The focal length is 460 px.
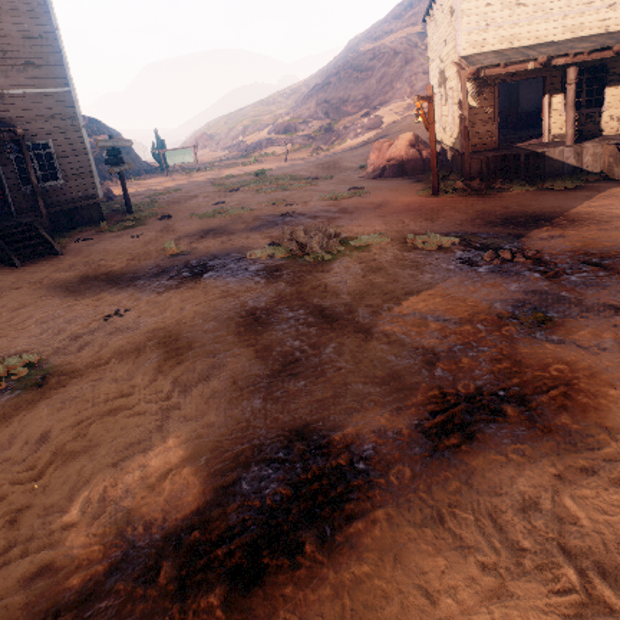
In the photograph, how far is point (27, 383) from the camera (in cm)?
594

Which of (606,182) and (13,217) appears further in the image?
(13,217)

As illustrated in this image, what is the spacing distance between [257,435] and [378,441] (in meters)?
1.15

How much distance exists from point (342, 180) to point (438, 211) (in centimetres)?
979

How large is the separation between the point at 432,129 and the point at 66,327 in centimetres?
1158

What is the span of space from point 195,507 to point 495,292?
5.13 m

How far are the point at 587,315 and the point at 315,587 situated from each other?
15.5 ft

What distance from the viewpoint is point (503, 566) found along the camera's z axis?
305 cm

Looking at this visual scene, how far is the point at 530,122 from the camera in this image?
22307 millimetres

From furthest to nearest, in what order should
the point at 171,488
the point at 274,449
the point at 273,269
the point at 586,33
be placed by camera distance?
1. the point at 586,33
2. the point at 273,269
3. the point at 274,449
4. the point at 171,488

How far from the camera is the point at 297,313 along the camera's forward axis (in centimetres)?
710

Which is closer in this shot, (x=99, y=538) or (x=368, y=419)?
(x=99, y=538)

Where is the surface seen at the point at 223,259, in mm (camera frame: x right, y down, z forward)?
(-1997, -1220, 10504)

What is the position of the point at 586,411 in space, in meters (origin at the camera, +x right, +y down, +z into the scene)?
(2.46, 0.87, 4.23)

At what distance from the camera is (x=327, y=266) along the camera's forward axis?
894cm

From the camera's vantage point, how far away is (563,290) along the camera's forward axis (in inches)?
261

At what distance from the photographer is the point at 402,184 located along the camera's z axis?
1764 cm

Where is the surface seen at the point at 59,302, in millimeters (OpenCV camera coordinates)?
(-4960, -200, 9106)

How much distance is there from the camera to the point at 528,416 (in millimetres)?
4278

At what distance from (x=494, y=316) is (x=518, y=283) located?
128cm

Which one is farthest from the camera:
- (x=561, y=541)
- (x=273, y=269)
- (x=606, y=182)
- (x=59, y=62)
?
(x=59, y=62)

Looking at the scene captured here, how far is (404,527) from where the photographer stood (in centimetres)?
339

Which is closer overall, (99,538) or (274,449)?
(99,538)
